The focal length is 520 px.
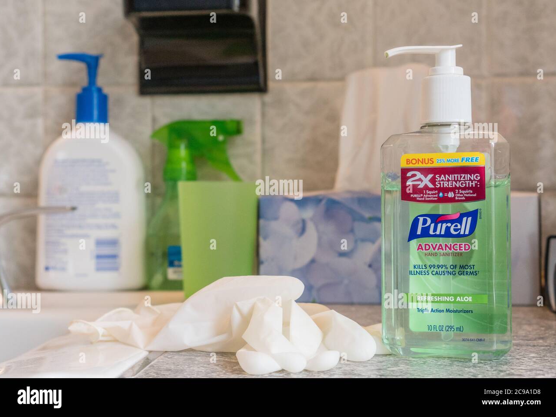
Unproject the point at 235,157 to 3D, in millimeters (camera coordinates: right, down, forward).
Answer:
(-65, -77, 788)

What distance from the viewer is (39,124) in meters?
0.82

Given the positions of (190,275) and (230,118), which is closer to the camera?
(190,275)

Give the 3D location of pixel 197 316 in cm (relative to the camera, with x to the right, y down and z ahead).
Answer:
(-6, 9, 42)

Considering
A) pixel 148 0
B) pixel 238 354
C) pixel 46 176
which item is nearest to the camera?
pixel 238 354

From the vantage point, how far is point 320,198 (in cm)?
62

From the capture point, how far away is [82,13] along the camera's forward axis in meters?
0.81

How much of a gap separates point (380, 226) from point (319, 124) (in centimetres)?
23

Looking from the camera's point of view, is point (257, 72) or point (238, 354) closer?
point (238, 354)

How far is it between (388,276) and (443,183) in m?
0.08

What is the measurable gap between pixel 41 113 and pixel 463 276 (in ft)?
2.28

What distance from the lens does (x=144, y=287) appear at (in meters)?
0.76

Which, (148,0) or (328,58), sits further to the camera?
(328,58)

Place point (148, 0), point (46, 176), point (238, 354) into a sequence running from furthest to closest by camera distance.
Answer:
point (46, 176)
point (148, 0)
point (238, 354)

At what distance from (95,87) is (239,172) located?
24 centimetres

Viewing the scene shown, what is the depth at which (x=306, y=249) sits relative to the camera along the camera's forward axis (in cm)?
62

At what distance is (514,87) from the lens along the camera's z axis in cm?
75

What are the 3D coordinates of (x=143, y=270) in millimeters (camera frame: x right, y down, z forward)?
(-195, 89, 755)

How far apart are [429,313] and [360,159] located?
14.4 inches

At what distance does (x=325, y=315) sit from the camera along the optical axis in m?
0.42

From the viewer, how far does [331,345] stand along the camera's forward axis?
1.29ft

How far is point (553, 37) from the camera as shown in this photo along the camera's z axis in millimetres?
742

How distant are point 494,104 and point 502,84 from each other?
0.03 metres
